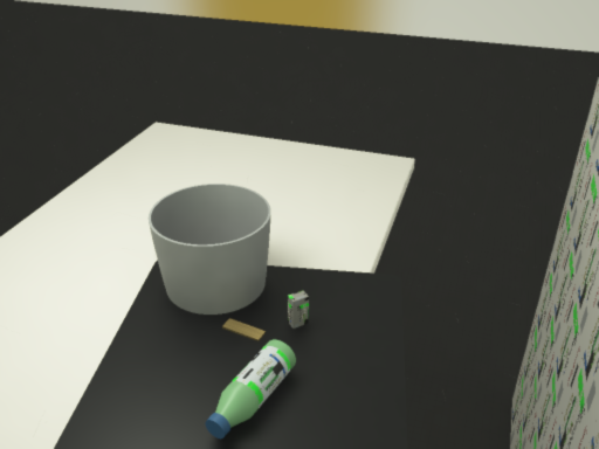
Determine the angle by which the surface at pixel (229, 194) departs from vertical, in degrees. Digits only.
3
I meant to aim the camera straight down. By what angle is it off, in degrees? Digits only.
58
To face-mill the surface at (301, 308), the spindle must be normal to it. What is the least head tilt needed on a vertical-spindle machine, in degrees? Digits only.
90
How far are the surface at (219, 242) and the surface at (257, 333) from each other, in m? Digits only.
0.23
